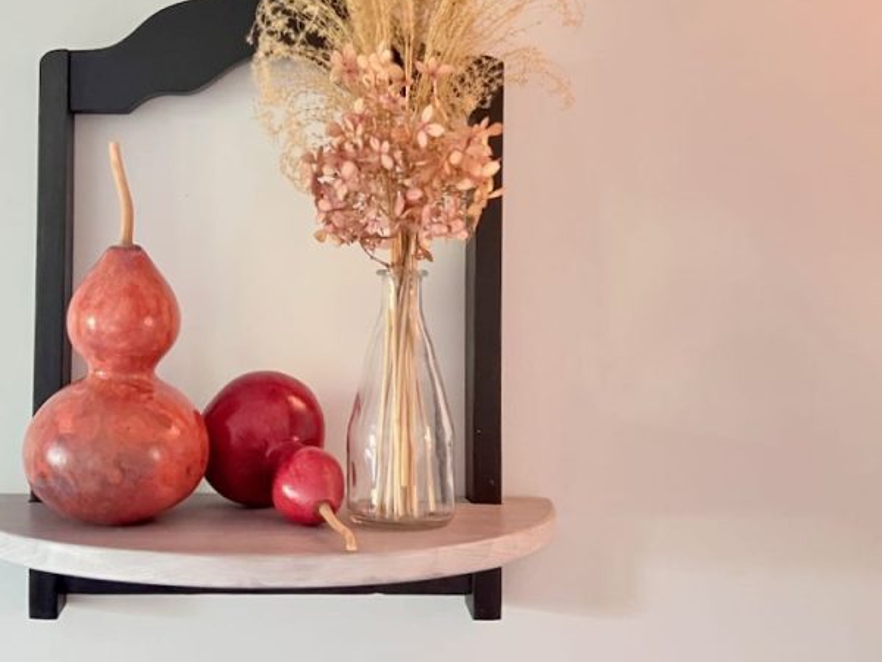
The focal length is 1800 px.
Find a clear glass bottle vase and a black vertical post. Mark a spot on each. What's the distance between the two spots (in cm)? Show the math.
Clear glass bottle vase: pixel (402, 418), depth ≈ 130.8 cm
Black vertical post: pixel (55, 272), depth ≈ 140.1 cm
Gap in the image plane ≈ 28.4 cm
Depth gap = 140.1 - 130.8 = 9.3 cm
Straight-line distance = √(gap in the image plane² + depth gap²) = √(28.4² + 9.3²) = 29.9 cm
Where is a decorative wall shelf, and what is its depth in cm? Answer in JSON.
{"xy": [210, 522], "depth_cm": 132.4}
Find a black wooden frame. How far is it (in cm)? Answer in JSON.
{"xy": [190, 69], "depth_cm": 142.0}
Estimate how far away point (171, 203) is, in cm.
145.0
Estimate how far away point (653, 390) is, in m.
1.456
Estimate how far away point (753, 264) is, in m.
1.461
